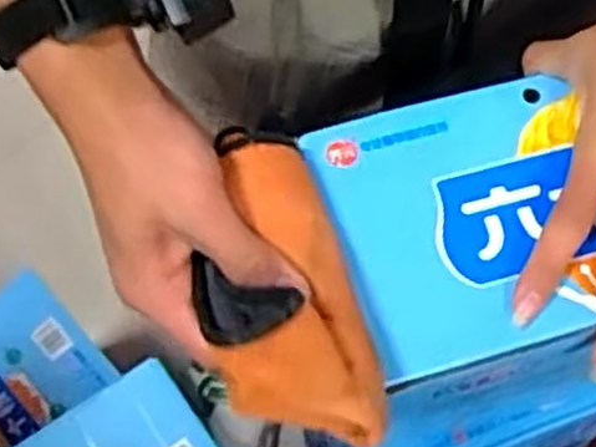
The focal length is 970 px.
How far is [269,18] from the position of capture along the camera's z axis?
58.0 centimetres

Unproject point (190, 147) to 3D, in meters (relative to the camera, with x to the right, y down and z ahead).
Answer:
(-0.045, -0.032, 0.414)

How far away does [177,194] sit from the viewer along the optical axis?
40.7 cm

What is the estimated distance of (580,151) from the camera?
1.539ft

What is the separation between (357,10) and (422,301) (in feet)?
0.60

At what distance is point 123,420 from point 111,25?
1.027 feet

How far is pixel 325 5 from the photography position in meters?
0.56

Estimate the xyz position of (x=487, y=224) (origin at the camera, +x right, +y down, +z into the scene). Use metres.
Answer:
(0.093, 0.001, 0.473)

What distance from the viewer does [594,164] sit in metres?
0.46

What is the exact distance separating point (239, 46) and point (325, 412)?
0.943 ft

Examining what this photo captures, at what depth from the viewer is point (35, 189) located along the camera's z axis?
4.864 ft

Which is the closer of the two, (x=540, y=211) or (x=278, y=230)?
(x=278, y=230)

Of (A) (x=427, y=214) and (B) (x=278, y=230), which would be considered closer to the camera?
(B) (x=278, y=230)

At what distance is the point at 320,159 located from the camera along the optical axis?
1.588 feet

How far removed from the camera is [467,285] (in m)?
0.46

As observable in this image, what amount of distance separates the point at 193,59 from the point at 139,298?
28.7 cm

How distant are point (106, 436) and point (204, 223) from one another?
0.967 feet

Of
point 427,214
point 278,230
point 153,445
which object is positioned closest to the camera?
point 278,230

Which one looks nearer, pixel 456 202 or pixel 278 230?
pixel 278 230

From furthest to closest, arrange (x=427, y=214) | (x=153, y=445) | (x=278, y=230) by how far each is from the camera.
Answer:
(x=153, y=445) > (x=427, y=214) > (x=278, y=230)

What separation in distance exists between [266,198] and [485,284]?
113 mm

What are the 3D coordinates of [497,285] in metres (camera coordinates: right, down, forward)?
(0.095, 0.030, 0.460)

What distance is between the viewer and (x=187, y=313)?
426mm
